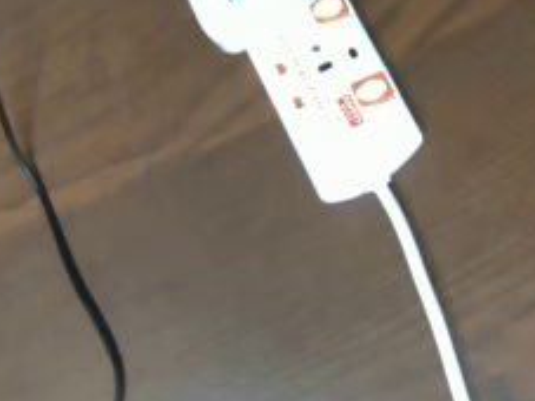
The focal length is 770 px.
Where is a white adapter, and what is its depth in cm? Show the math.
Location: (274, 10)
Edge pixels: (250, 60), (351, 4)
Size in the image = √((351 - 250)² + (60 - 4)²) = 115 px
Actual size ≈ 6.5 cm
Distance = focal length · actual size / size in the image = 770 · 6.5 / 115 = 43.5 cm
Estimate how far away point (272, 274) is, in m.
0.445
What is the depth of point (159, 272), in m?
0.463
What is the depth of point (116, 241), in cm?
47.2
